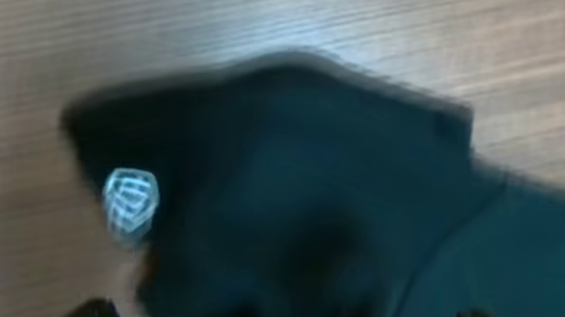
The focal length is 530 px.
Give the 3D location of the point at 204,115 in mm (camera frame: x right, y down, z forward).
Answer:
(-28, -15, 188)

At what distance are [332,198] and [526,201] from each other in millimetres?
80

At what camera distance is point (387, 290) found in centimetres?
20.0

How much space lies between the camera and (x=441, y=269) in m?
0.20

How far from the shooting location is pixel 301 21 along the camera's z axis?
0.19m

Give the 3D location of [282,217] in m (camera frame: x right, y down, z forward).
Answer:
(0.000, 0.021, 0.192)

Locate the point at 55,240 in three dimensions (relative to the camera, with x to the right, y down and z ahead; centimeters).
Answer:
(-7.7, 2.8, 18.0)

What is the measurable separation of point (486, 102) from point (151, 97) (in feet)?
0.42

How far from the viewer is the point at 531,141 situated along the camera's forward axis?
0.21 m

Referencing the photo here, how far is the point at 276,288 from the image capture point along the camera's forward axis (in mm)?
192

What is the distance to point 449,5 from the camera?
204 mm

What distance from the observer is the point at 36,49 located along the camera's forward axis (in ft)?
0.59

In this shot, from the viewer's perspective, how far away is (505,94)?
0.682 ft

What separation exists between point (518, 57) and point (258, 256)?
13.0 centimetres

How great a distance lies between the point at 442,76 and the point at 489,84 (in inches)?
0.80

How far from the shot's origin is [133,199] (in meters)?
0.18

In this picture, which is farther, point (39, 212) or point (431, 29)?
point (431, 29)

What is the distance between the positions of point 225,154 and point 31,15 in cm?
8.2

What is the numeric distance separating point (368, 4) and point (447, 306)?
0.12m

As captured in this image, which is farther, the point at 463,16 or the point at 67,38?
the point at 463,16
